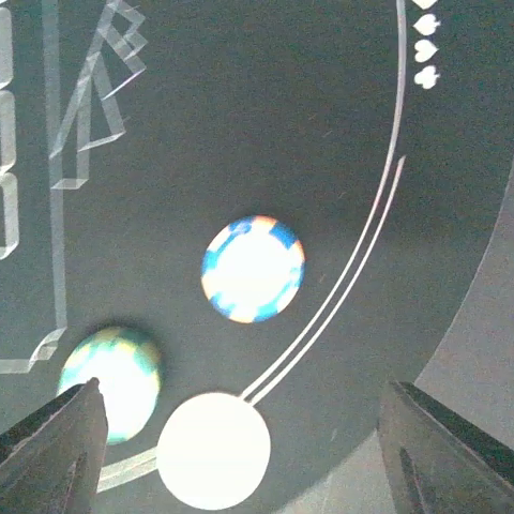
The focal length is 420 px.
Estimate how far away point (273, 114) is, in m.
0.18
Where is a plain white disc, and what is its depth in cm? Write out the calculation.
Location: (213, 450)
Edge pixels: (164, 427), (262, 476)
Size in pixels = √((262 - 164)² + (476 - 427)²) = 110 px
Physical size ≈ 4.8 cm
Distance = focal length × physical size / size in pixels = 420 × 4.8 / 110 = 18.3 cm
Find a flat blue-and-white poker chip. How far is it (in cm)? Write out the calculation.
Location: (253, 269)
Edge pixels: (218, 310), (287, 227)
Size in pixels = √((287 - 218)² + (310 - 227)²) = 108 px
Physical size ≈ 4.4 cm
Distance = focal length × physical size / size in pixels = 420 × 4.4 / 108 = 17.1 cm
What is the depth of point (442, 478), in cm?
6.7
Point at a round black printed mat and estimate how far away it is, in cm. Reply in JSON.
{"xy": [213, 129], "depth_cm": 17.8}
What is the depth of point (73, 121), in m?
0.18
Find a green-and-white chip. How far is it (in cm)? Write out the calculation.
Location: (111, 380)
Edge pixels: (79, 343), (152, 412)
Size in pixels = √((152 - 79)² + (412 - 343)²) = 100 px
Physical size ≈ 4.1 cm
Distance = focal length × physical size / size in pixels = 420 × 4.1 / 100 = 17.2 cm
